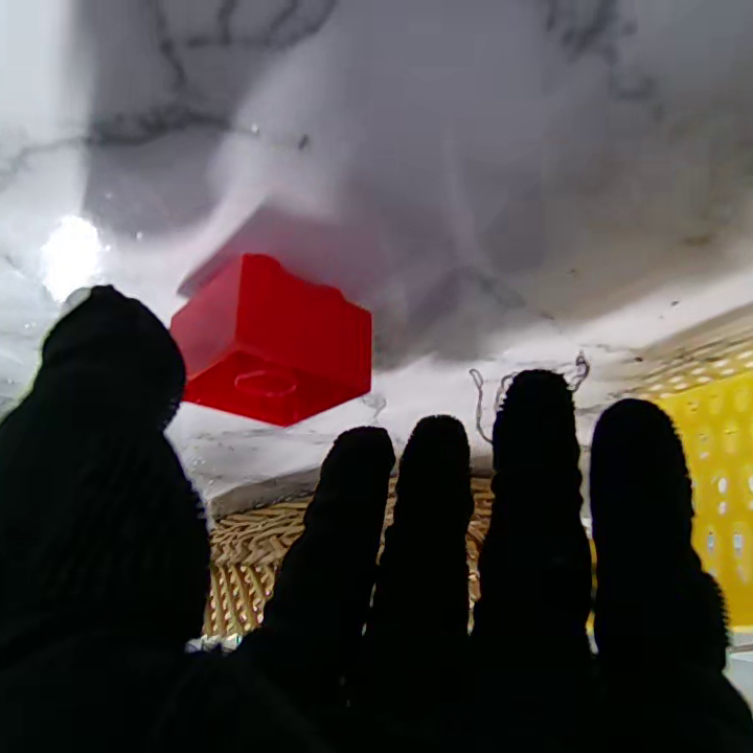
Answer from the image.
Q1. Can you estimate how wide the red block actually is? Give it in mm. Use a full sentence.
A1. Side to side, the width of the red block is about 43 millimeters.

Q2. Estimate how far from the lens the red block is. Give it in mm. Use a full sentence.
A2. The depth at the red block is 105 millimeters.

